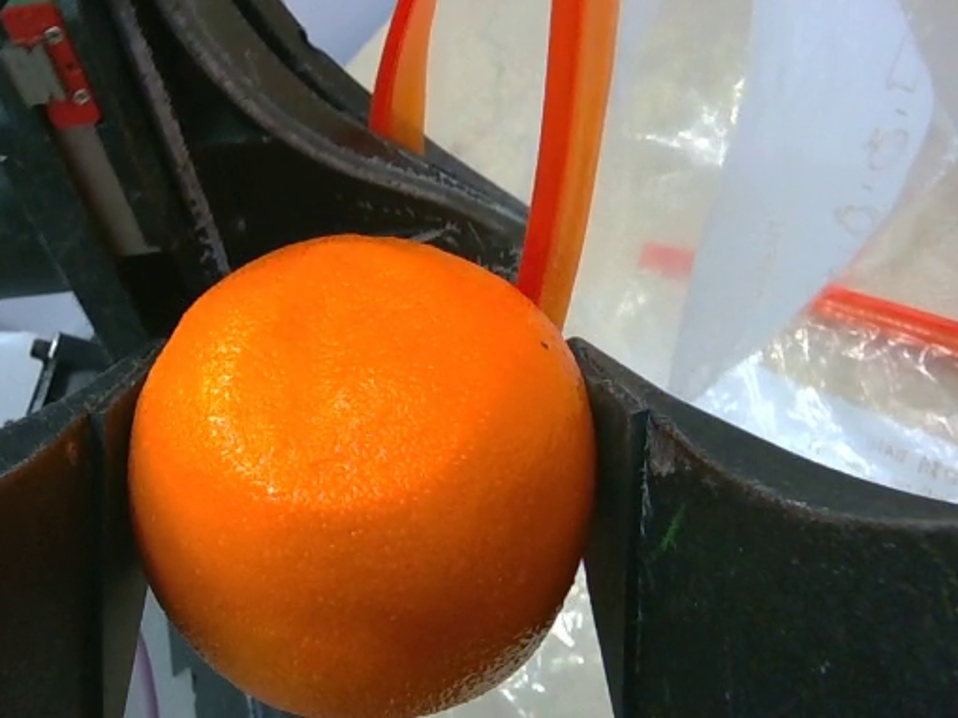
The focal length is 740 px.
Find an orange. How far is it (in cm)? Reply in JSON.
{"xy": [363, 437], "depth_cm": 9.5}
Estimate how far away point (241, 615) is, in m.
0.093
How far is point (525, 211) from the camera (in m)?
0.183
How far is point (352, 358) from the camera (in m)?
0.102
